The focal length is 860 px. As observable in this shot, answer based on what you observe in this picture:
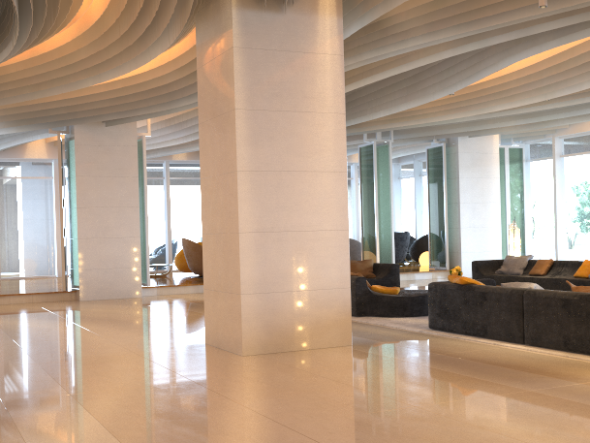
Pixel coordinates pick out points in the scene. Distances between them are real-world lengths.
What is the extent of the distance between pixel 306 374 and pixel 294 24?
3747 mm

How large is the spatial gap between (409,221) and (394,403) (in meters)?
22.9

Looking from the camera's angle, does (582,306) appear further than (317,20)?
No

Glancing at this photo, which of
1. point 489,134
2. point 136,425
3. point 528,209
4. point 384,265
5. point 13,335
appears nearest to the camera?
point 136,425

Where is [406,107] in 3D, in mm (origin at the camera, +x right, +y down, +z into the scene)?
(2102, -2152, 16128)

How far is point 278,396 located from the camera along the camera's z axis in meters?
6.47

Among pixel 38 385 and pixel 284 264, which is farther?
pixel 284 264

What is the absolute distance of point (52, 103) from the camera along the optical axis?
16.8 m

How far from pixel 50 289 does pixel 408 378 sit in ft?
42.9

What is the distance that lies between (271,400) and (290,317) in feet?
8.69

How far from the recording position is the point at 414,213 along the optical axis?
2833 centimetres

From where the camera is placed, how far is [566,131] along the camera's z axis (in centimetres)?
2109

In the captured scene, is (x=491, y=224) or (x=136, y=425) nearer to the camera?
(x=136, y=425)

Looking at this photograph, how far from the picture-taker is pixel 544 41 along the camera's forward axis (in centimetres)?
1089

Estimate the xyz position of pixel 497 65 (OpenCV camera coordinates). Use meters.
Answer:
(2.93, -2.26, 12.32)

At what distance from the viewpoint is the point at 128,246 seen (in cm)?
1795

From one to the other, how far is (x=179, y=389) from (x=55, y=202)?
61.4 feet

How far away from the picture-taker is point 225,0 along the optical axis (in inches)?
353

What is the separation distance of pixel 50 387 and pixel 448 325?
4609mm

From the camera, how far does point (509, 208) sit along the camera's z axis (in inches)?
880

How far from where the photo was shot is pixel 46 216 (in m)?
24.8

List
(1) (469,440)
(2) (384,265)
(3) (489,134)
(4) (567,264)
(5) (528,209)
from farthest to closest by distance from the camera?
(5) (528,209), (3) (489,134), (2) (384,265), (4) (567,264), (1) (469,440)

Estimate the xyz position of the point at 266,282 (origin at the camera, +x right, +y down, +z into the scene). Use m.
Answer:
(-0.28, 0.63, 8.86)
